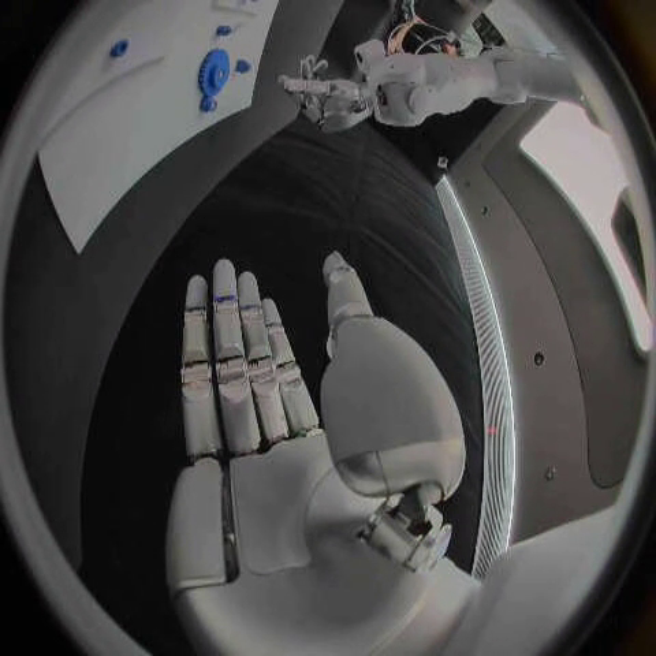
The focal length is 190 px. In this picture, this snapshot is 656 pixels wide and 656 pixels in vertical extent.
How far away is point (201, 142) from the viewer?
20.4 centimetres

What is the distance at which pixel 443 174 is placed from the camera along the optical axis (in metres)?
2.279

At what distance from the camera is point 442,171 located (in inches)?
88.98

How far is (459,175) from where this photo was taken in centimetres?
195.5

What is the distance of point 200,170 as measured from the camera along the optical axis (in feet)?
0.788

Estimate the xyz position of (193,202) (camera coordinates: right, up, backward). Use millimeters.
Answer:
(-245, 189, -267)

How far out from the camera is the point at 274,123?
424 millimetres

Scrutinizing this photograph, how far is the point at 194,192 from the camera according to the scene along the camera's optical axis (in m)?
0.257

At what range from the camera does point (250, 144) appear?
1.213 feet

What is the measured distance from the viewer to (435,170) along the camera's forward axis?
2.262 metres
